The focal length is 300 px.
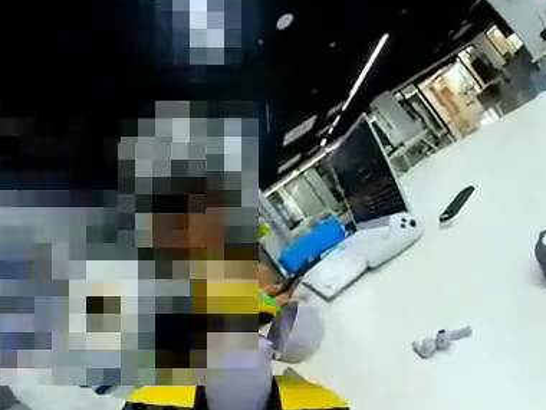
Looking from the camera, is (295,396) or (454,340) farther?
(454,340)

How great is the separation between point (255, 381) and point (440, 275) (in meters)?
0.346

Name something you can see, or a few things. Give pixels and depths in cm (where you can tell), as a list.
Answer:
- pale lilac rounded earbud case [243, 390]: 8.3 cm
- small grey earbud [440, 340]: 22.2 cm
- black remote [456, 205]: 50.1 cm
- white table [540, 402]

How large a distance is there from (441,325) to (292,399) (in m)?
0.242

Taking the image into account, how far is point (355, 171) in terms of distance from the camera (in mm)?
785

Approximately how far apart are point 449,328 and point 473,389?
92mm

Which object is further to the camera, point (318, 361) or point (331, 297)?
point (331, 297)

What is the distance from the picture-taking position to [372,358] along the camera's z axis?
11.12 inches

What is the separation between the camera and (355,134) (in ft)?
2.316

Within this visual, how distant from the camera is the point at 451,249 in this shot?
1.264 feet

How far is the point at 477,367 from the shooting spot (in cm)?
16.6

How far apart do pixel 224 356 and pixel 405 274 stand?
1.362ft

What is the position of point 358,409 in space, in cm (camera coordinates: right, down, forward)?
(8.1, 17.6, 21.6)

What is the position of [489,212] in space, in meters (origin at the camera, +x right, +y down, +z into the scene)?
(0.339, 0.002, 0.387)

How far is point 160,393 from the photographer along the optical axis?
0.251 feet

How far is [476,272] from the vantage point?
0.937 feet

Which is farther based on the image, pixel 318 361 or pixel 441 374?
pixel 318 361

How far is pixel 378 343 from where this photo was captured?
0.306 meters
